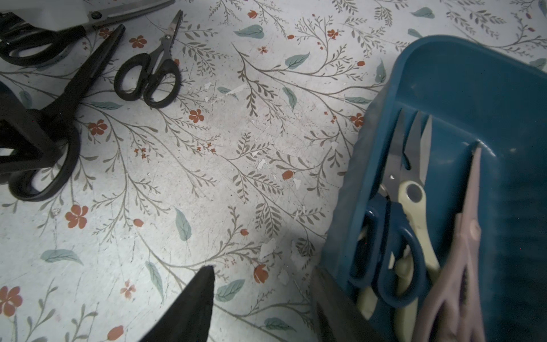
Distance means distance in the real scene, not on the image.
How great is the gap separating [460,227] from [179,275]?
0.23m

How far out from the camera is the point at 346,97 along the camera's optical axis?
0.677 feet

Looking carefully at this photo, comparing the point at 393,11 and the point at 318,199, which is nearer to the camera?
the point at 318,199

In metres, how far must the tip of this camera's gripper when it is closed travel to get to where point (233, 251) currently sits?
0.07

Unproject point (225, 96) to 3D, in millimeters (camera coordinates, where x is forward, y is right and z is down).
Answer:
(197, -41, -68)

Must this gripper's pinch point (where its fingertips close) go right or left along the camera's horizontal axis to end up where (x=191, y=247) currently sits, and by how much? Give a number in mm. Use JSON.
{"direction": "left", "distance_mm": 61}

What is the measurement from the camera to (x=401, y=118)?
0.19 m

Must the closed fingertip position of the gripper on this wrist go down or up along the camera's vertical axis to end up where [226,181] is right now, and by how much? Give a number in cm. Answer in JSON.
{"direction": "up", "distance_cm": 3.9}

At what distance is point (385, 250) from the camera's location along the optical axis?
138 mm

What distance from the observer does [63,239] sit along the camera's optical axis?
15.2 centimetres

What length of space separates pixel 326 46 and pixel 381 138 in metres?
0.16

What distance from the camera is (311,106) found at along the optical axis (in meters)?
0.20

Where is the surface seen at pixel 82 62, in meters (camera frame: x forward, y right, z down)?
(0.198, -0.189, -0.101)

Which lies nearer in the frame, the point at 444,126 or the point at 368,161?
the point at 368,161

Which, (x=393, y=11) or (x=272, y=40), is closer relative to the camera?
(x=272, y=40)

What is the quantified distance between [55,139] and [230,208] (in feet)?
0.54

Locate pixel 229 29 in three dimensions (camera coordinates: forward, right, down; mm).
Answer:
(222, -41, -149)

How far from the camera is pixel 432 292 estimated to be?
0.14 metres

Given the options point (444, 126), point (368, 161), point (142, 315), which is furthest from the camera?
point (444, 126)

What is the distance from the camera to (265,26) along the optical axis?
0.742ft

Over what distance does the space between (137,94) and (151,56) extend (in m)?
0.05

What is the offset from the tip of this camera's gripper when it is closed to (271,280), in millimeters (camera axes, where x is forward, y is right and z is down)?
(59, 4, 34)

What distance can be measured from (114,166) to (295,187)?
0.16 metres

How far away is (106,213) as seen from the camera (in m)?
0.16

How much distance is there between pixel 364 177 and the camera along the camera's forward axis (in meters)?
0.11

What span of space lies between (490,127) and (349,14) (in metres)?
0.19

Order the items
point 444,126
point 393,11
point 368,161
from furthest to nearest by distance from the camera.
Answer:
point 393,11, point 444,126, point 368,161
